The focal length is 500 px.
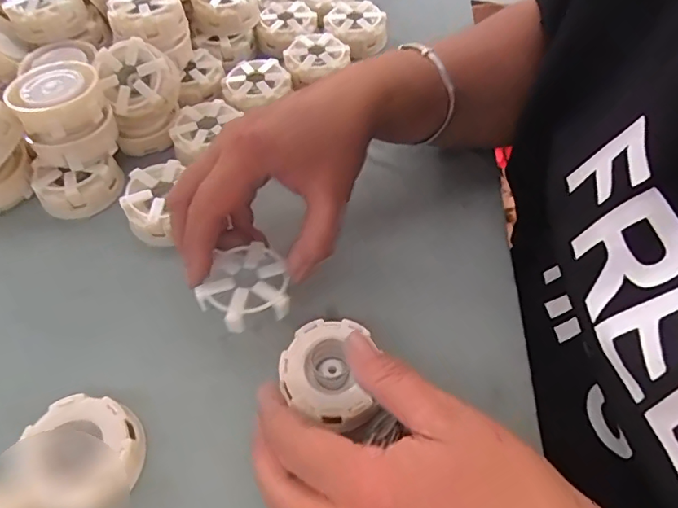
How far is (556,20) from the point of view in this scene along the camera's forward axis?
308mm

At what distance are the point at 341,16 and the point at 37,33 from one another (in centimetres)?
26.6

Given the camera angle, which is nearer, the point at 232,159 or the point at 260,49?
the point at 232,159

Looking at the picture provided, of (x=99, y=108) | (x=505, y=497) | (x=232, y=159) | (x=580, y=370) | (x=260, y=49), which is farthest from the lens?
(x=260, y=49)

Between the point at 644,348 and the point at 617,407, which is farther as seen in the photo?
the point at 617,407

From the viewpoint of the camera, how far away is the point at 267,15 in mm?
476

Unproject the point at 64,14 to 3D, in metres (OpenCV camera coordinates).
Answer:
(-0.226, -0.198, 0.402)

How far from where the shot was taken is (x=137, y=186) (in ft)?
1.182

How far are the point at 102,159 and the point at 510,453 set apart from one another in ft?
1.094

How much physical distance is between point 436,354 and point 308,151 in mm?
147

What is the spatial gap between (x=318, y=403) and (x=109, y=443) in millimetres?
113

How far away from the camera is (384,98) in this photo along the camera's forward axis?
0.305 metres

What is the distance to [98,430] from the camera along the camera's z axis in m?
0.268

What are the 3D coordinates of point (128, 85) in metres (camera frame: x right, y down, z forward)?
(-0.164, -0.131, 0.382)

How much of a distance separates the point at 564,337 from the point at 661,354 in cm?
11.5

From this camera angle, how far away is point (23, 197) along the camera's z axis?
37.6cm

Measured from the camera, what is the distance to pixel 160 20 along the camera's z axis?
395 millimetres

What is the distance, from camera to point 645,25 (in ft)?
0.832

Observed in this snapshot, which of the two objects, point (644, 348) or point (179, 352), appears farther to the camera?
point (179, 352)

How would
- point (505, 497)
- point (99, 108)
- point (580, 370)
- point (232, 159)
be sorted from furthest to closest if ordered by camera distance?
point (99, 108) > point (580, 370) > point (232, 159) > point (505, 497)

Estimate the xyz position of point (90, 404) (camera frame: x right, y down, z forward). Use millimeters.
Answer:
(-138, 83, 274)

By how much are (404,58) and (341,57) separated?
124mm

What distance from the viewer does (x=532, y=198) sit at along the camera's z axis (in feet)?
1.149
